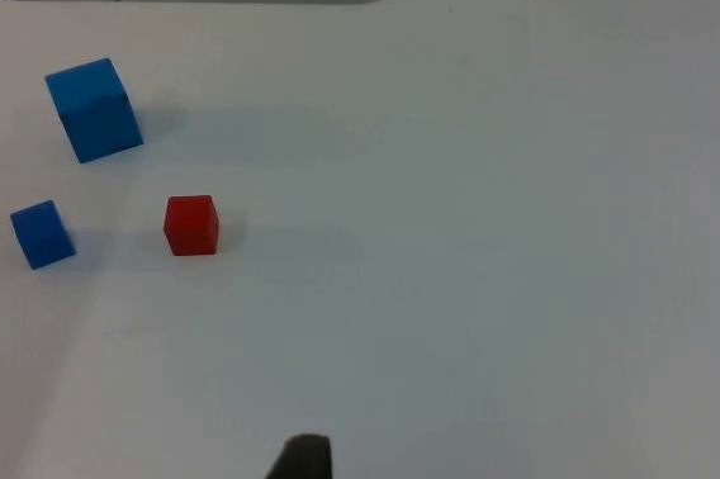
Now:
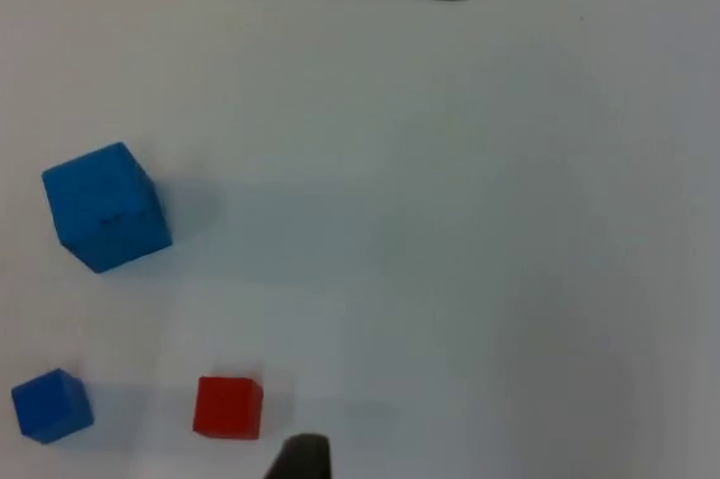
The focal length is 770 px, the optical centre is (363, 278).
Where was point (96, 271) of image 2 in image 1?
[80, 161]
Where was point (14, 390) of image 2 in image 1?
[13, 215]
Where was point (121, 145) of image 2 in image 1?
[107, 60]
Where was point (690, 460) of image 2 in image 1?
[555, 239]
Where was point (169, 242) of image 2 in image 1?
[141, 142]
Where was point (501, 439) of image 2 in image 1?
[411, 239]
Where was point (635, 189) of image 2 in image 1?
[499, 96]
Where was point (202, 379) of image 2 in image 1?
[171, 199]
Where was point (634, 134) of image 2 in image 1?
[495, 68]
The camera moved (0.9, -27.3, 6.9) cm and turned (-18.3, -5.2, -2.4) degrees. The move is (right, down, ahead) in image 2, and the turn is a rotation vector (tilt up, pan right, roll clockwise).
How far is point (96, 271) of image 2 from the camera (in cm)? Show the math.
In image 1: (80, 161)
Lens distortion: small
Without the rotation = (80, 161) rotated by (18.3, 5.2, 2.4) degrees = (142, -117)
Shift in y = -117 - 271 = -388 px
Pixels from centre = -117 - 278 = -395 px
Depth = (focal length * move down - pixels from centre * move ahead) / shift = (770 * (-27.3) - (-395) * 6.9) / (-388) = (-21021 - (-2725.5)) / (-388) = -18295.5 / (-388) = 47.2 cm
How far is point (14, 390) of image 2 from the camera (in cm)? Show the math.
In image 1: (13, 215)
Lens distortion: small
Without the rotation = (13, 215) rotated by (18.3, 5.2, 2.4) degrees = (78, -55)
Shift in y = -55 - 390 = -445 px
Pixels from centre = -55 - 278 = -333 px
Depth = (focal length * move down - pixels from centre * move ahead) / shift = (770 * (-27.3) - (-333) * 6.9) / (-445) = (-21021 - (-2297.7)) / (-445) = -18723.3 / (-445) = 42.1 cm
